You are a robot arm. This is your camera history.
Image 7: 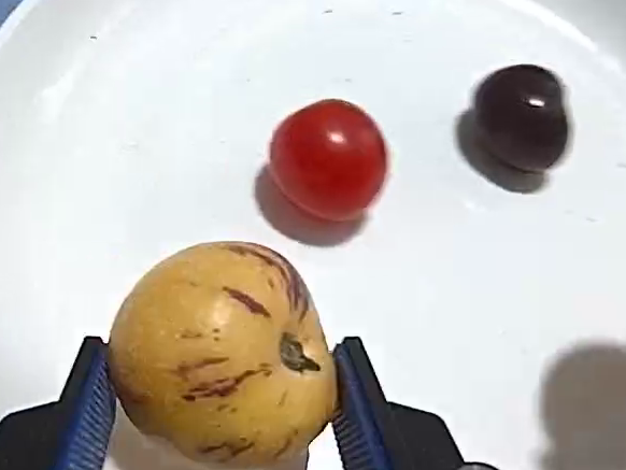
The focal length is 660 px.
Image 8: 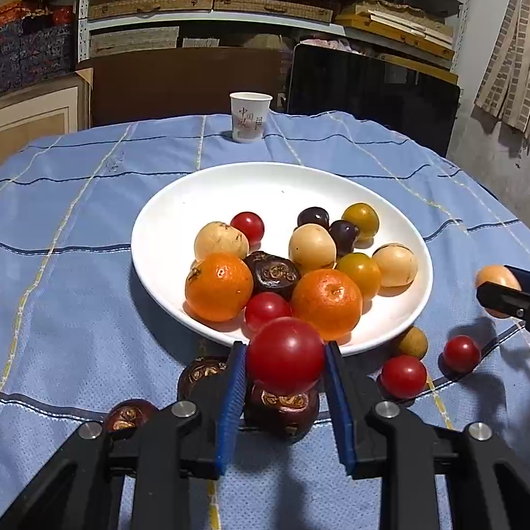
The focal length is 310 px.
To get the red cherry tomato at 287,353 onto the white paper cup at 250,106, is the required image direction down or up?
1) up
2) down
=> 1
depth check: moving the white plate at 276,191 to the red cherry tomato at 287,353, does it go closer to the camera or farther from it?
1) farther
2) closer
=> 2
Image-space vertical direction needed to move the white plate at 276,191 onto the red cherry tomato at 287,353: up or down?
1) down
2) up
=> 1
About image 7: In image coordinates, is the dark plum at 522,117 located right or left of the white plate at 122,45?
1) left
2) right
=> 2
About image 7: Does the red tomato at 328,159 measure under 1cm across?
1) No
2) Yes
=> 1
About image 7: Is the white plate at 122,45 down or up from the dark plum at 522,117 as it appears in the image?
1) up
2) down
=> 1
